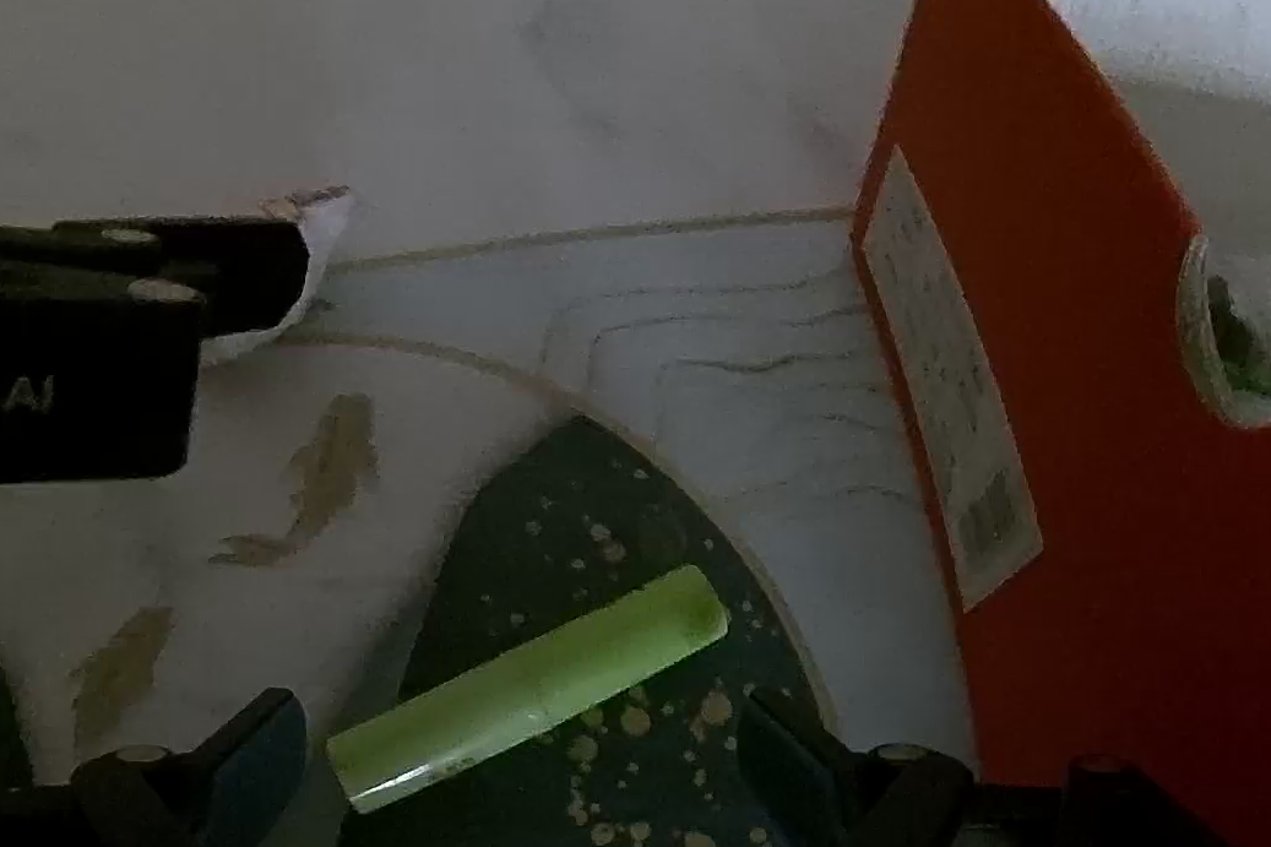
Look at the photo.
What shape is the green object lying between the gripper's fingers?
It is long, straight and narrow, like a tube.
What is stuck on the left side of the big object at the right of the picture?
A pale printed label
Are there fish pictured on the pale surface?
Yes, brownish-gold ones
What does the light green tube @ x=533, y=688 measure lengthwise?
8.3 cm.
